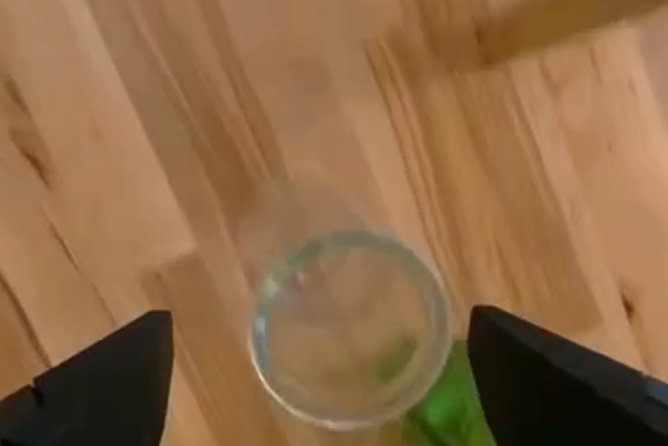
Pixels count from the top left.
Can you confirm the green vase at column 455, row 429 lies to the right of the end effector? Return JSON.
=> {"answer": true}
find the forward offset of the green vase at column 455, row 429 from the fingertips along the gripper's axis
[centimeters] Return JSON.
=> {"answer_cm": 13.5}
